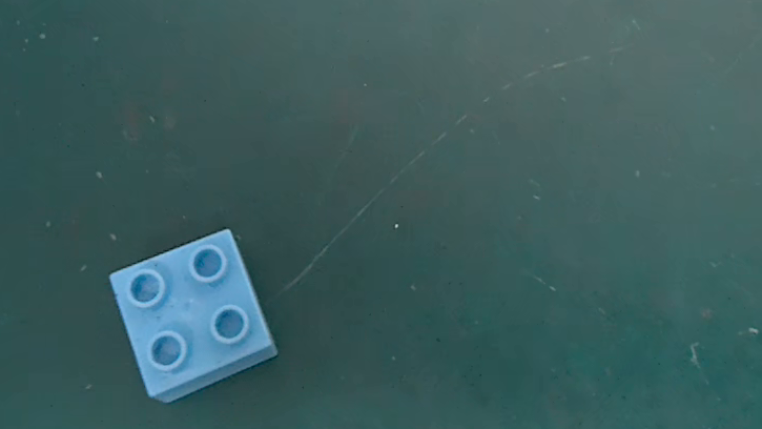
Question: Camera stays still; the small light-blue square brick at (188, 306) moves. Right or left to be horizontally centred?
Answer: right

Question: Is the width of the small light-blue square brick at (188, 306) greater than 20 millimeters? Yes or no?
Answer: yes

